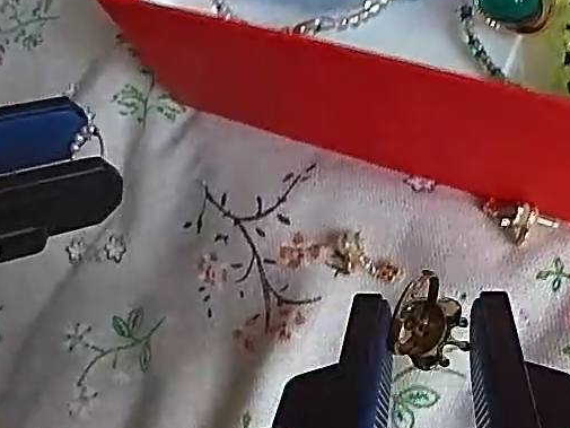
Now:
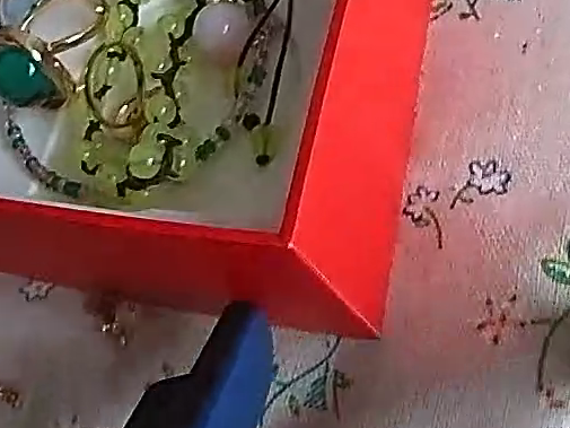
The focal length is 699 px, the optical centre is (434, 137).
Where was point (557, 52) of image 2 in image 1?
out of view
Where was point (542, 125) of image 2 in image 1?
out of view
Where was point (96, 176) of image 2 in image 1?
out of view
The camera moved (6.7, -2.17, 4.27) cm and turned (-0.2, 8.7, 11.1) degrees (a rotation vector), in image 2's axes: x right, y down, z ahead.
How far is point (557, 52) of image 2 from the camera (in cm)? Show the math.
Match in image 1: out of view, so can't triangulate
Depth ~ 15.4 cm
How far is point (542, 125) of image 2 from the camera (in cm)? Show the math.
Match in image 1: out of view, so can't triangulate
Depth ~ 14.7 cm
